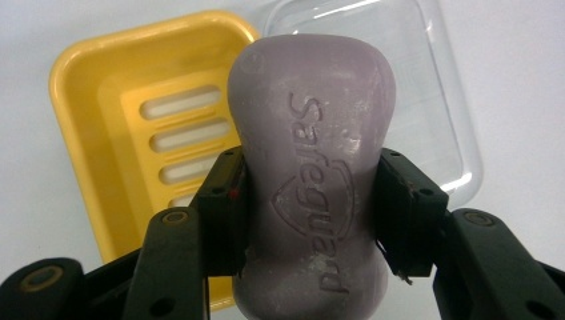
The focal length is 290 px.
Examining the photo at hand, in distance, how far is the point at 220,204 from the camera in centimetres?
7.0

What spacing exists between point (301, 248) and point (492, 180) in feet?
0.52

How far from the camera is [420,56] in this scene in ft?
0.55

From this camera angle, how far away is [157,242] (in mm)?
61

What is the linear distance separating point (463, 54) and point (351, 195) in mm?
146

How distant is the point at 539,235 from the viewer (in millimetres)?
180

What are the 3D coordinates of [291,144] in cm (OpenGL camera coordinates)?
(0.2, 0.4, -7.5)

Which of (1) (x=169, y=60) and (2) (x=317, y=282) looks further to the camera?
(1) (x=169, y=60)

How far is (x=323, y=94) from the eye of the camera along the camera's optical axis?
73 millimetres

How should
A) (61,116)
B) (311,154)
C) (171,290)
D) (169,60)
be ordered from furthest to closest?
(169,60) > (61,116) > (311,154) > (171,290)

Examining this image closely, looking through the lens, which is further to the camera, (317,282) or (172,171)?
(172,171)

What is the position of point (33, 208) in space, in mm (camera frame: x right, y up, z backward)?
(-135, -26, -155)

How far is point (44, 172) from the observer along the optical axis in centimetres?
15.4

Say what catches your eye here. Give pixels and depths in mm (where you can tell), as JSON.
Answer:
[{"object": "yellow soap dish", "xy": [125, 126], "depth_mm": 143}, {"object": "clear plastic lid", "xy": [427, 100]}]

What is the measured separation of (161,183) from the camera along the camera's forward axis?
149 mm

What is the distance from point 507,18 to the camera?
169 millimetres

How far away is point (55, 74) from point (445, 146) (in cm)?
19.9

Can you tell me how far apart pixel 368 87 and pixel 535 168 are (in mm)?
169
